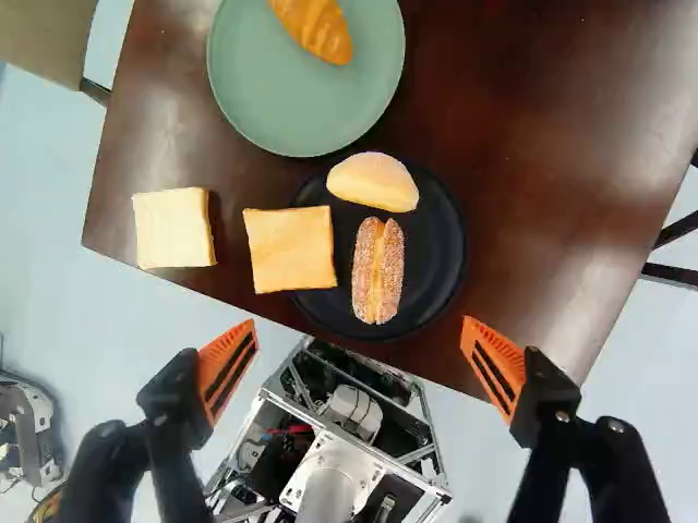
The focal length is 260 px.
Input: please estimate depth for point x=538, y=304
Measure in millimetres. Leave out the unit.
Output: 362
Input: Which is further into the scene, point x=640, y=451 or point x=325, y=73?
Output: point x=325, y=73
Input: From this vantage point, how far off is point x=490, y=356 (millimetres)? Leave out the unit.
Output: 143
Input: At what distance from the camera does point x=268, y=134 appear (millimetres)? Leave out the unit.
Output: 355
